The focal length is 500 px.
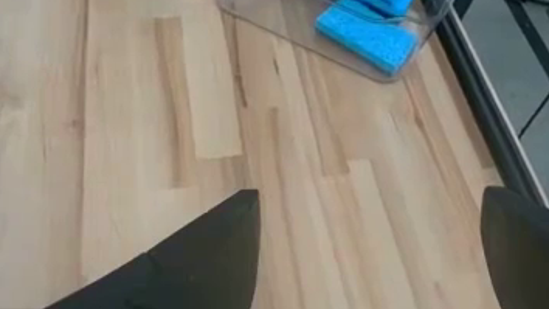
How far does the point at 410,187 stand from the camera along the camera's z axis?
471 mm

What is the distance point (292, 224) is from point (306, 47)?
0.20 metres

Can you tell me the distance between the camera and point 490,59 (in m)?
1.74

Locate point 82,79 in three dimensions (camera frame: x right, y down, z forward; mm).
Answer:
(-178, -71, 490)

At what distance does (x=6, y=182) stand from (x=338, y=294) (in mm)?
284

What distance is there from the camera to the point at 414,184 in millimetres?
472

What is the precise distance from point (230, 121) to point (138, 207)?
0.376ft

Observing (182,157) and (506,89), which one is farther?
(506,89)

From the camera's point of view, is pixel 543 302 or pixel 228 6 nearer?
pixel 543 302

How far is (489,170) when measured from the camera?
490mm

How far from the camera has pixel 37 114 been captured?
0.47 m

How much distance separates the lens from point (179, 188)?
0.45m

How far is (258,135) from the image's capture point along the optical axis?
0.48 m

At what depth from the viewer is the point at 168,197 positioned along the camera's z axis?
0.44 metres

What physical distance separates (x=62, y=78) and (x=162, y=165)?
0.434 ft

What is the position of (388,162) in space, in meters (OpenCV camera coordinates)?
(0.111, 0.007, 0.481)

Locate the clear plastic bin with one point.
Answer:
(278, 11)
